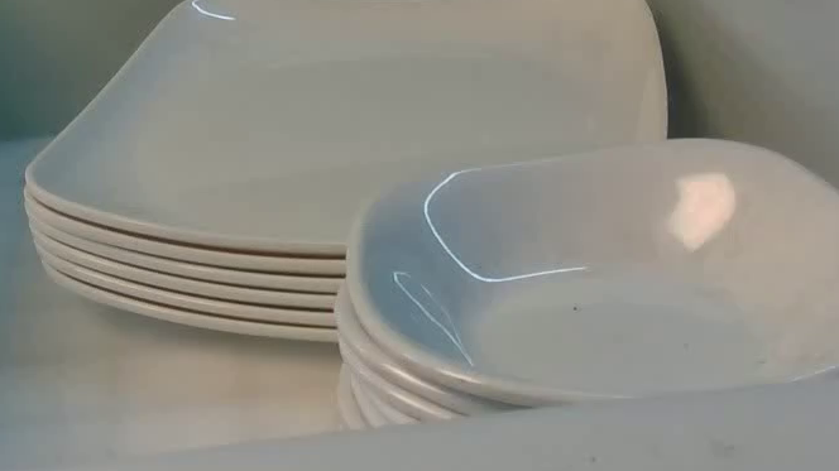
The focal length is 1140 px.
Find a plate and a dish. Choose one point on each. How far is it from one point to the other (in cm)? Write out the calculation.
Plate: at (284, 101), depth ≈ 48.7 cm
Dish: at (638, 269), depth ≈ 28.7 cm
Difference across the image ≈ 12.1 cm
Depth difference = 48.7 - 28.7 = 20.0 cm
Total distance = √(difference across the image² + depth difference²) = √(12.1² + 20.0²) = 23.4 cm
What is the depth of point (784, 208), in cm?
28.1
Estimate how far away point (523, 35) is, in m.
0.505
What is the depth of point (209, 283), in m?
0.388
